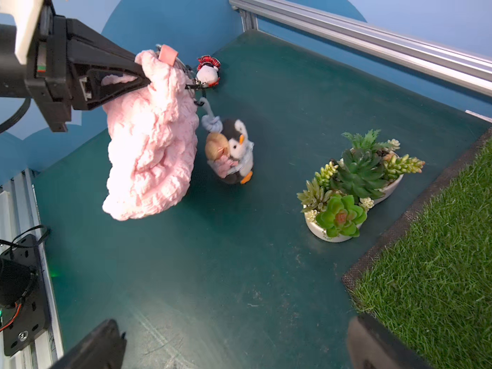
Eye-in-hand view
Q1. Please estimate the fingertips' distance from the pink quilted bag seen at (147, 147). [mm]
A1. 188

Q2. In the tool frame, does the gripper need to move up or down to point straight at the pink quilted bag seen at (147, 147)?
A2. up

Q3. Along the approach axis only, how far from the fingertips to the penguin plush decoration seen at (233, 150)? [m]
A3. 0.296

